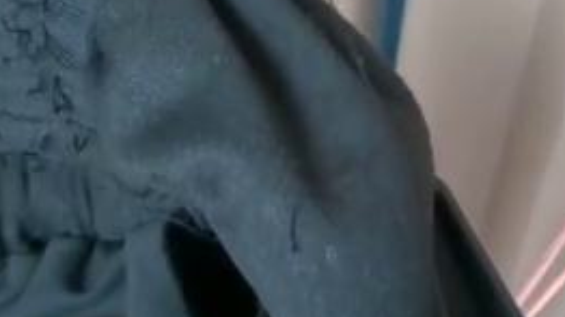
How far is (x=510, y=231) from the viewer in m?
0.841

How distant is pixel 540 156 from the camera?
728 millimetres

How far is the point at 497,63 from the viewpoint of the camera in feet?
2.244

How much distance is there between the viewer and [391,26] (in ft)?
2.413

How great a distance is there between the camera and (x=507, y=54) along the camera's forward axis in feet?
2.199
